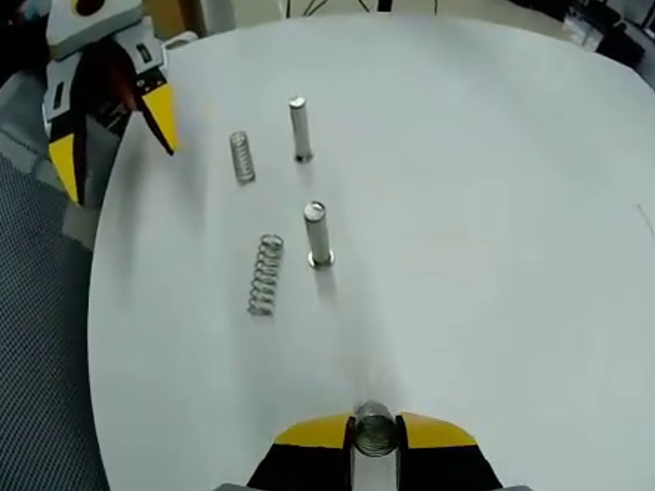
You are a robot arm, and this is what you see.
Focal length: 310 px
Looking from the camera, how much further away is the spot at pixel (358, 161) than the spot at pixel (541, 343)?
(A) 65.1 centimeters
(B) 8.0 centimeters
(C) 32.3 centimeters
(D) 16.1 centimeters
(B) 8.0 centimeters
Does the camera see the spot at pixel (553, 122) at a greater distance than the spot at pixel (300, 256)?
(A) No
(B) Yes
(B) Yes
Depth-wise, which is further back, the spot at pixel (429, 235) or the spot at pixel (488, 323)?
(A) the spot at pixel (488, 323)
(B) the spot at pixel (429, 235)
(B) the spot at pixel (429, 235)
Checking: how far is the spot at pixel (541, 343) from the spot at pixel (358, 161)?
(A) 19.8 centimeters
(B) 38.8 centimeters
(A) 19.8 centimeters
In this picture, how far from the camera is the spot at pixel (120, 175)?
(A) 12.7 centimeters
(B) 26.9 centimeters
(B) 26.9 centimeters
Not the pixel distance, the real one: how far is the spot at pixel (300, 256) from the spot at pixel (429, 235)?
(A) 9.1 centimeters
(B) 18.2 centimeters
(A) 9.1 centimeters
